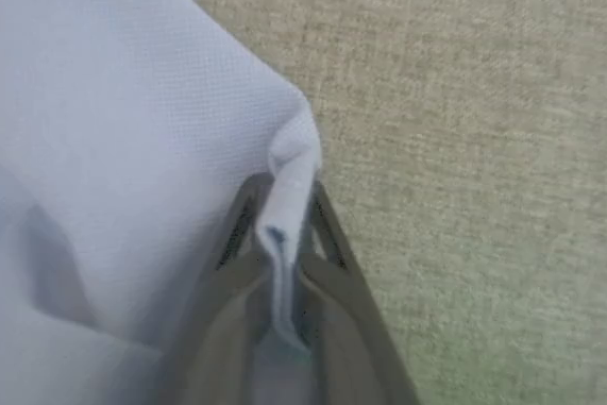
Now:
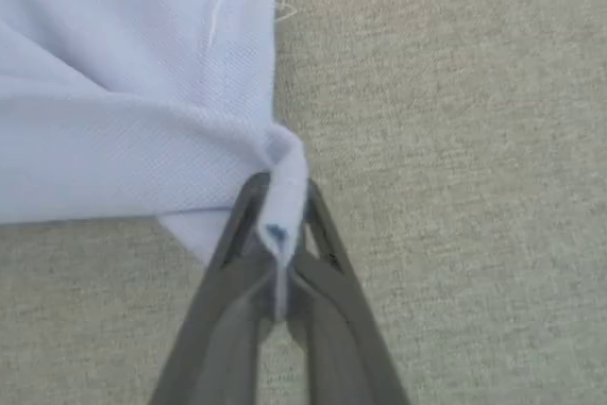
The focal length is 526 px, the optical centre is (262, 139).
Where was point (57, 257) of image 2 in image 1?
out of view
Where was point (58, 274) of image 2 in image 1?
out of view
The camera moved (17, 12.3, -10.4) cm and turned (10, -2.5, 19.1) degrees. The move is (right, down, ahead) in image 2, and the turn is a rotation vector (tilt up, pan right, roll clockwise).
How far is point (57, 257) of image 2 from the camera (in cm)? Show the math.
Match in image 1: out of view, so can't triangulate
Depth by eye ≈ 16.6 cm
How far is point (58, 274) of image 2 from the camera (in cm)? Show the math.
Match in image 1: out of view, so can't triangulate
Depth by eye ≈ 16.5 cm
